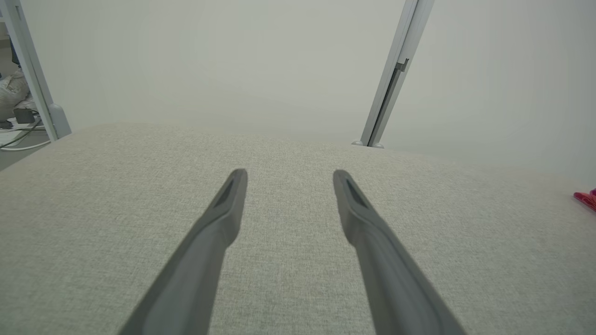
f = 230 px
how far is the surface at [382, 279] from the surface at [211, 256] in real life
1. 0.050 m 2. 0.027 m
1
What depth would a depth sensor at the camera report for the surface at [540, 308]?
1. 0.396 m 2. 0.189 m
2
The surface at [522, 289] and the surface at [183, 138]: how much farther off is the second one?
1. 0.098 m 2. 0.172 m
2
